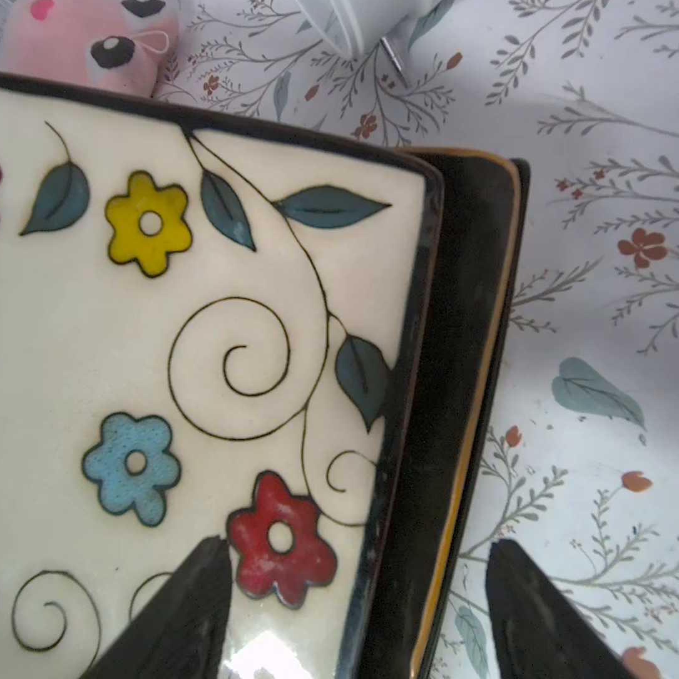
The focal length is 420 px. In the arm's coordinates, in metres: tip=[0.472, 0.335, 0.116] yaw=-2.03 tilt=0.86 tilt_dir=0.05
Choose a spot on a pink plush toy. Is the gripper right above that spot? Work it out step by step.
Pink plush toy: at (77, 37)
Spot straight below the gripper: (427, 527)
Offset right in the picture ≈ -0.209 m
Offset up in the picture ≈ 0.258 m
Picture right, in the arm's axes = (cos(yaw), sin(yaw)) = (cos(-2.03), sin(-2.03)) = (-0.443, -0.896)
Picture up, in the arm's axes = (-sin(yaw), cos(yaw)) = (0.896, -0.443)
Move = offset right · picture right + offset up · picture up = -0.209 · (-0.443, -0.896) + 0.258 · (0.896, -0.443) = (0.324, 0.073) m
New position = tip + move = (0.472, 0.335) + (0.324, 0.073) = (0.796, 0.408) m
Length of the move = √(0.324² + 0.073²) = 0.332 m
Lined up (within 0.02 m)? 0.332 ≥ 0.02, so no
